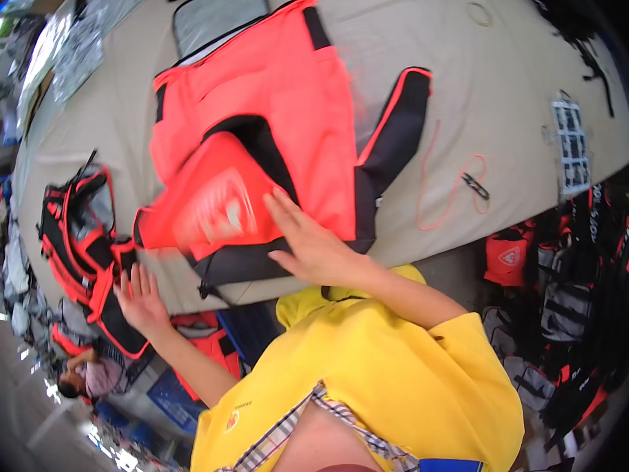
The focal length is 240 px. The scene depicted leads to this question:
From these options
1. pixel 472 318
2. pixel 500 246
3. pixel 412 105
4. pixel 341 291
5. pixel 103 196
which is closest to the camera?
pixel 472 318

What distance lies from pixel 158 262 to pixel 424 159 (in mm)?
865

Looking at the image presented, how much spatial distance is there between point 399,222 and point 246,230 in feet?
1.150

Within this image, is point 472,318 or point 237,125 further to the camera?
point 237,125

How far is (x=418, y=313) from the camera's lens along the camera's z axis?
326mm

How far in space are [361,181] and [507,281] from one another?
45.03 inches

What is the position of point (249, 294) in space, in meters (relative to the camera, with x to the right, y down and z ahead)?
(-0.189, 0.175, 0.681)

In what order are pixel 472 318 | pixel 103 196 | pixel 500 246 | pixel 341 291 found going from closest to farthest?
1. pixel 472 318
2. pixel 341 291
3. pixel 103 196
4. pixel 500 246

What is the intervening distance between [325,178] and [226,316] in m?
1.002

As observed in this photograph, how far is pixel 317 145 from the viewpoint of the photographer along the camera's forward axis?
1.246 feet

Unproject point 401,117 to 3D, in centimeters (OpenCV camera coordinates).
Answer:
(15.5, -20.4, 36.6)

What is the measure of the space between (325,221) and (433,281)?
3.873ft

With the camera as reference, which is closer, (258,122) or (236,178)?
(236,178)

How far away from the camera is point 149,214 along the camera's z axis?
0.258 m

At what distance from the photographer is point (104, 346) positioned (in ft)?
3.226

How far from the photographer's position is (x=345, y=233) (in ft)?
1.328

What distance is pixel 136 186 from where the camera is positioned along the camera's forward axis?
58.9 centimetres

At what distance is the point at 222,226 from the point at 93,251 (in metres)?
0.708

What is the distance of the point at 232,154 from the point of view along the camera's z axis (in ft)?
0.945

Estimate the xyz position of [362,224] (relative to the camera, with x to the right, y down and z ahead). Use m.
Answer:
(0.081, -0.020, 0.400)

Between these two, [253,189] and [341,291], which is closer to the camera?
[253,189]

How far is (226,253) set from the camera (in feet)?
1.619

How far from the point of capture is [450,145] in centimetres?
47.2
